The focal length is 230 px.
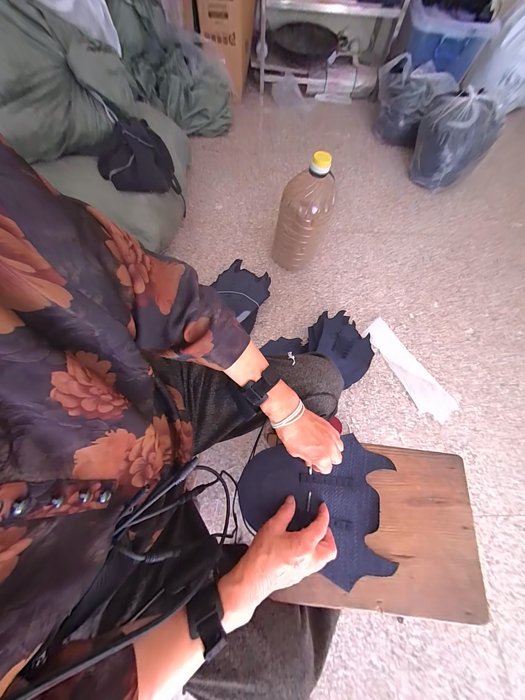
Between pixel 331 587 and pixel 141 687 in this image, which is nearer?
pixel 141 687

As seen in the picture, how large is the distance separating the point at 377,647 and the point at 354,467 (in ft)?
2.138

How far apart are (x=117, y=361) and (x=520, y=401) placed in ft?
4.219

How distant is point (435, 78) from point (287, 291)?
1.224 metres

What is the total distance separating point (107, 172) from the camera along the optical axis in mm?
759

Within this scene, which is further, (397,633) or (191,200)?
(191,200)

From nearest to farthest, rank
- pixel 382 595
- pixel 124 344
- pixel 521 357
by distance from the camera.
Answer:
1. pixel 124 344
2. pixel 382 595
3. pixel 521 357

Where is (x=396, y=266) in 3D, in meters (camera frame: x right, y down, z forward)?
(0.599, -0.375, 1.014)

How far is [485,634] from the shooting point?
626 millimetres

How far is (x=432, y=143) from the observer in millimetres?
1018

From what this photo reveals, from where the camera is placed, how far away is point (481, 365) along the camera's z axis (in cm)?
89.1

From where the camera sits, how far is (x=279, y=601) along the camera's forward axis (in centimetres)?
32.6

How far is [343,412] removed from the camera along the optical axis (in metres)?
0.816

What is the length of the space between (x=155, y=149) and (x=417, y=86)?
124.6 centimetres

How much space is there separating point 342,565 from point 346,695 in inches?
23.96

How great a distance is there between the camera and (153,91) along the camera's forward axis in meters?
1.212

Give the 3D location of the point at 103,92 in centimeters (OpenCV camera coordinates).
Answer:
(-55.1, -88.9, 78.3)

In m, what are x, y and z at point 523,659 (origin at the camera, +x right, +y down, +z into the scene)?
(0.707, 0.837, 0.614)

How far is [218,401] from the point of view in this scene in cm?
41.4

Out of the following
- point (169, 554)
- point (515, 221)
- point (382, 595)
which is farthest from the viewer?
point (515, 221)

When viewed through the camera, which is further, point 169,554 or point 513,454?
point 513,454

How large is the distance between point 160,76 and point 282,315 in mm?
1367

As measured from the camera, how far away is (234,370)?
0.319 m
